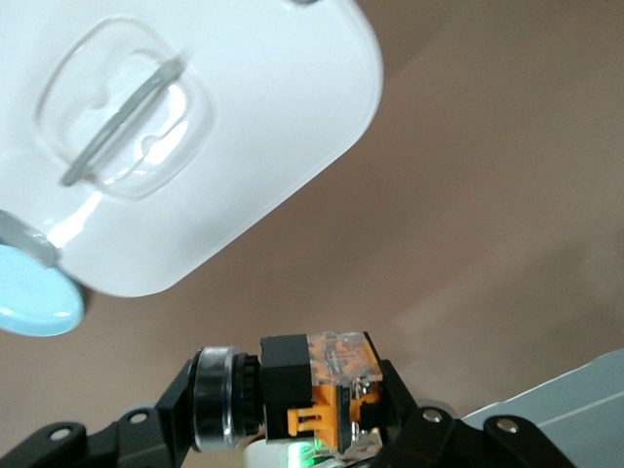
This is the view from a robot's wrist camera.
**Which is nearer in depth, pixel x=57, y=425 or pixel x=568, y=105?**
Pixel x=57, y=425 is in front.

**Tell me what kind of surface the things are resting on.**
They are on a plain, smooth brown surface.

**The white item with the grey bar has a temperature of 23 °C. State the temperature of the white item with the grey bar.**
The white item's temperature is 23 °C.

**Range to pixel x=102, y=140?**
Roughly 275 mm from the viewpoint.

**Where along the depth axis is pixel x=240, y=380, counting from the camera?**
It's about 123 mm away.

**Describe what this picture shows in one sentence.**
A glossy white item with rounded corners, a grey bar in a recess and a light blue rounded part lies on a brown surface, with a black mechanical assembly holding an orange and clear component at the bottom edge and a pale blue-grey item at the lower right.

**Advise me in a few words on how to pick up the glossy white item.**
Grasp it by the grey bar.

